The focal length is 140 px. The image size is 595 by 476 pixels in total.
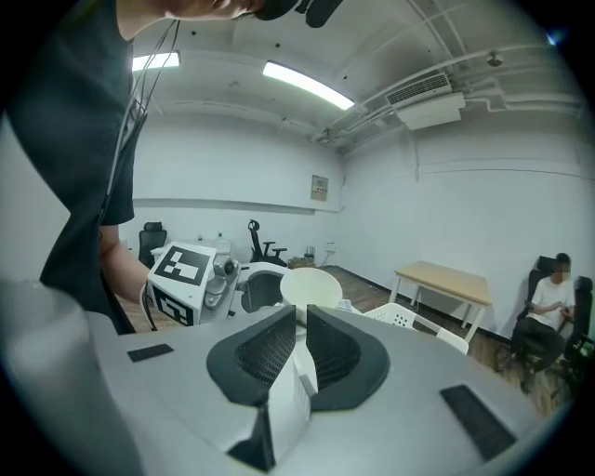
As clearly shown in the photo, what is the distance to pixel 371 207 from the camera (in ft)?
8.669

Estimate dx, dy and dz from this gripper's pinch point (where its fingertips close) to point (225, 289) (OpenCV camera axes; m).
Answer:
(-0.082, 0.011, 0.048)

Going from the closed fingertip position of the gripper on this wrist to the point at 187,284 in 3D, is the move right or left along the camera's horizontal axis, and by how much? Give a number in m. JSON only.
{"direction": "left", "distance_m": 0.104}

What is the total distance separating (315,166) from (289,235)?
164.5 cm

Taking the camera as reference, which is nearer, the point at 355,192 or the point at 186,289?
the point at 186,289

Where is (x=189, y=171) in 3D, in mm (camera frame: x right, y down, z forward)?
(-1912, -1139, 1957)

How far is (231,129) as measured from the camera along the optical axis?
2103mm

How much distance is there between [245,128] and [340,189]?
2.493 meters

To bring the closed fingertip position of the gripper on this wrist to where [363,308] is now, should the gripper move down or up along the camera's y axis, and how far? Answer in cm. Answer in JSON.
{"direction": "down", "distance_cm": 102.4}

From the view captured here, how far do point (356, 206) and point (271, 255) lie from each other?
7.047 feet

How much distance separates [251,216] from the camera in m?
2.628

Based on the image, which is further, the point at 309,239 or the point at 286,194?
the point at 309,239

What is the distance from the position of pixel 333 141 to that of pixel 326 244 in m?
2.414

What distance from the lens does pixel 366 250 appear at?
276.7 cm

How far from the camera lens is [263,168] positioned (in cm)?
250.3

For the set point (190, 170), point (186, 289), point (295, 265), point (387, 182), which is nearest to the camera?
point (186, 289)

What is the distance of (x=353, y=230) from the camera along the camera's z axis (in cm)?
306.8

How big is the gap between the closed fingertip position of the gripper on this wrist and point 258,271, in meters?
0.110

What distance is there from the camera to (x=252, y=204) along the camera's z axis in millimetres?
2601

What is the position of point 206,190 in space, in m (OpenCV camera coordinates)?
(-1.620, -0.822, 2.153)

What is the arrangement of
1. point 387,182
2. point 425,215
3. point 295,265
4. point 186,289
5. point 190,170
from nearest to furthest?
point 186,289 < point 425,215 < point 190,170 < point 387,182 < point 295,265

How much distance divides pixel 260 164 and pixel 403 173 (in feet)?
8.547

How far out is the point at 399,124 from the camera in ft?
5.794

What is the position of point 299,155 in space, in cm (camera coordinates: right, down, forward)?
(1.5, -172.6, 275.2)

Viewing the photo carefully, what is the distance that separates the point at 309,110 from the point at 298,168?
1.166 m

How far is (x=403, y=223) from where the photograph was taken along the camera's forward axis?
2070 millimetres

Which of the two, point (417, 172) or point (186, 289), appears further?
point (417, 172)
